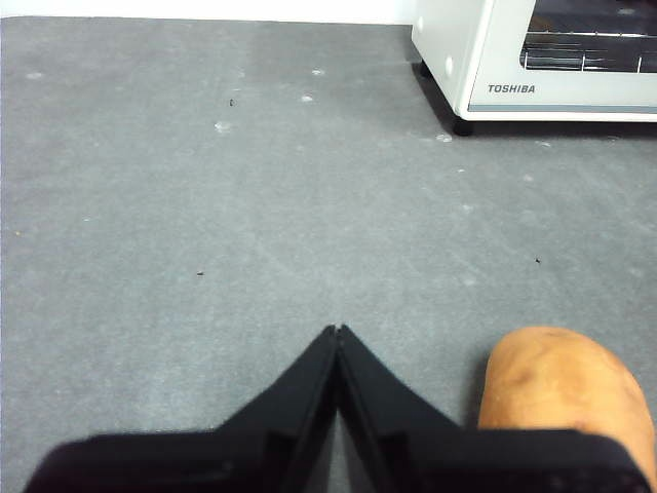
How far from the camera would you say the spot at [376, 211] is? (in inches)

13.6 inches

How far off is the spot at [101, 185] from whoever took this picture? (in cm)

34.8 centimeters

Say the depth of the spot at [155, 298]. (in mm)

269 millimeters

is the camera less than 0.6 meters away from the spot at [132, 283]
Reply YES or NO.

YES

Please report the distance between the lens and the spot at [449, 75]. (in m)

0.425 meters

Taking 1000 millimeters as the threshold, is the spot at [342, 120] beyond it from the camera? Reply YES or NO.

NO

